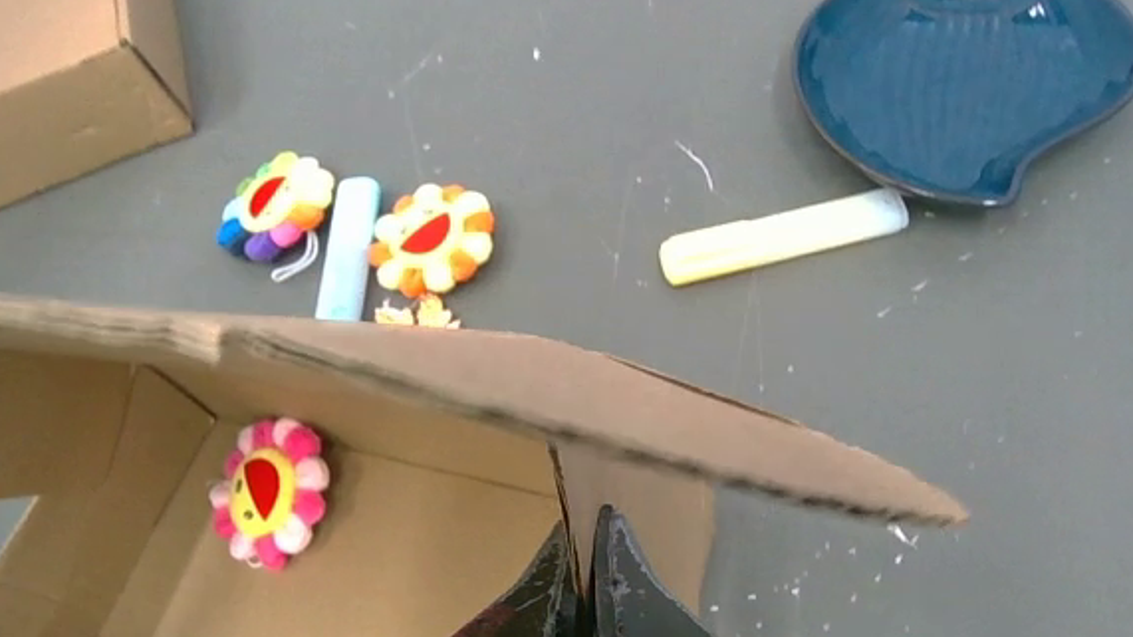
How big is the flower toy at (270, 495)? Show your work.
Real span ≈ 6.4 cm
Edge pixels: (238, 559), (305, 426)
Span in pixels = sqrt((305 - 238)^2 + (559 - 426)^2) = 149 px
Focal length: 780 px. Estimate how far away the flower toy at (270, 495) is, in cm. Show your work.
Distance from the camera = focal length * real span / span in pixels = 780 * 6.4 / 149 = 33.5 cm
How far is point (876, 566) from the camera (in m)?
0.31
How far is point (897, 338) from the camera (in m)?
0.35
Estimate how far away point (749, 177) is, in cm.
40.4
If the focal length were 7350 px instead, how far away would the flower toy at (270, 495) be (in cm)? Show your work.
Distance from the camera = focal length * real span / span in pixels = 7350 * 6.4 / 149 = 315.7 cm
